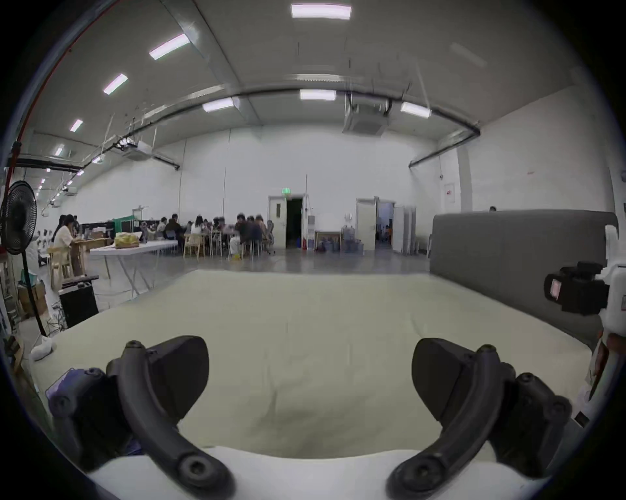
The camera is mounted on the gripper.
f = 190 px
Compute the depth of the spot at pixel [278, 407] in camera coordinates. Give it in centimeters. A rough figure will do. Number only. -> 28
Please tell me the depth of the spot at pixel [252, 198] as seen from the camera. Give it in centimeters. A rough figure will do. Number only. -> 710
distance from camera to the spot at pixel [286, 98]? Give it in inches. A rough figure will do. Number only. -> 195
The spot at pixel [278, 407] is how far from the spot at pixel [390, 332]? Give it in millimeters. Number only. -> 440
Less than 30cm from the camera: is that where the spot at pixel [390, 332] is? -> no
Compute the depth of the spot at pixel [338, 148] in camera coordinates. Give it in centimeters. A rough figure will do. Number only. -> 695
